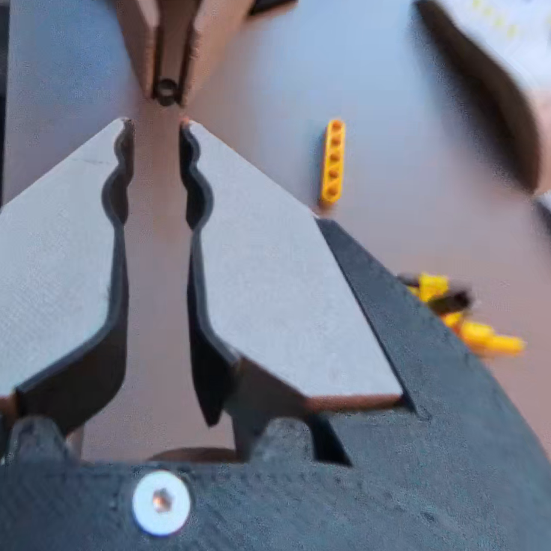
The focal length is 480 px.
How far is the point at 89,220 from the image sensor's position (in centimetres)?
8.8

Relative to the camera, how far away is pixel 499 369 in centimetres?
22.4

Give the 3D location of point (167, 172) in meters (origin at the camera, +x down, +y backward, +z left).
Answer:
(-0.047, -0.212, 0.050)

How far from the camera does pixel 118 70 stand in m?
0.218

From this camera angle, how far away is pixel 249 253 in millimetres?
89

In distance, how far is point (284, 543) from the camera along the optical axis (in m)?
0.055

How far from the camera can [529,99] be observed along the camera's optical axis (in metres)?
0.223

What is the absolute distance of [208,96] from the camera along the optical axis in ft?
0.734

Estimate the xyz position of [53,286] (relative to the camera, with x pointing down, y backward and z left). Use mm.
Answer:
(2, -76, 37)

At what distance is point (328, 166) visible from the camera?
0.220 metres

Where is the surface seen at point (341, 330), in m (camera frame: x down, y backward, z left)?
(0.007, -0.081, -0.009)

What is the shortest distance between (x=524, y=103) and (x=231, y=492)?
0.222 metres

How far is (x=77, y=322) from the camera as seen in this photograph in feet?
0.235
